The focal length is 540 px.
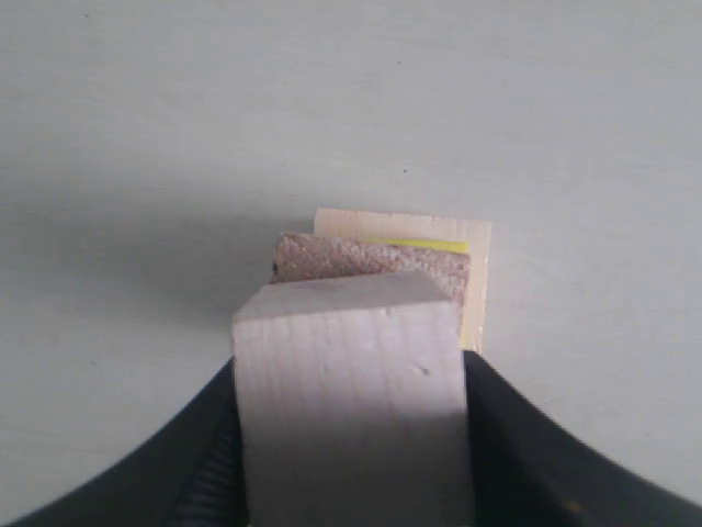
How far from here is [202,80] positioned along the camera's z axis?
0.345 meters

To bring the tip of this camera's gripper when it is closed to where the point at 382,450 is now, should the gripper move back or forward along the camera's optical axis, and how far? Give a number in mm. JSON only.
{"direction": "back", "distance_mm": 31}

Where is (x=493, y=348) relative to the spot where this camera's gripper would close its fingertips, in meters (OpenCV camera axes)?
(0.083, 0.028, 0.197)

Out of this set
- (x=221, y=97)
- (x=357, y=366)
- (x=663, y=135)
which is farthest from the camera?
(x=221, y=97)

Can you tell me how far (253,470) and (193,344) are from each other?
0.286 m

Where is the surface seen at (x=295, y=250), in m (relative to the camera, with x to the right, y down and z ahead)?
(-0.014, 0.002, 0.138)

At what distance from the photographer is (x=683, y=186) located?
0.305m

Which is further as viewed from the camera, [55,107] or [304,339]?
[55,107]

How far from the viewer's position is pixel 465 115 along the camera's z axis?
0.322 m

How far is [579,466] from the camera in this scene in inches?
2.72

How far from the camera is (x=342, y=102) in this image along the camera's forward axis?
332 millimetres

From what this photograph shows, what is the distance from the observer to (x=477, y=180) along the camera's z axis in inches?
12.60

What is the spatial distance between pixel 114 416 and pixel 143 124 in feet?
0.618

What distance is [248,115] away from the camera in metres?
0.341

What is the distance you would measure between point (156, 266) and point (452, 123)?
8.09 inches

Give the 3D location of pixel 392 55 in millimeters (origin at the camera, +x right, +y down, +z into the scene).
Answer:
(26, -114, 329)

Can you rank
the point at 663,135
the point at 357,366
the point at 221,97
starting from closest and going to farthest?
the point at 357,366 < the point at 663,135 < the point at 221,97

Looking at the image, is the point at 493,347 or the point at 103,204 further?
the point at 103,204

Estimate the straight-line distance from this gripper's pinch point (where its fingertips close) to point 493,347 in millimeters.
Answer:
216

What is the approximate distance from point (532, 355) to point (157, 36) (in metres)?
0.304

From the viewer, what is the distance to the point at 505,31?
32.0cm

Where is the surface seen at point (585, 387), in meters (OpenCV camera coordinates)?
(0.134, 0.082, 0.310)

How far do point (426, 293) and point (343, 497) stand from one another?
37 mm

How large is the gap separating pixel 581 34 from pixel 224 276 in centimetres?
25.6

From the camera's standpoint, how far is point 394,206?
0.326 metres

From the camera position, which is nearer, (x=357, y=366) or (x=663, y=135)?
(x=357, y=366)

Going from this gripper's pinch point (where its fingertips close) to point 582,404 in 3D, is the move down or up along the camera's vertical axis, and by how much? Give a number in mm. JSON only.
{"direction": "down", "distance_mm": 58}
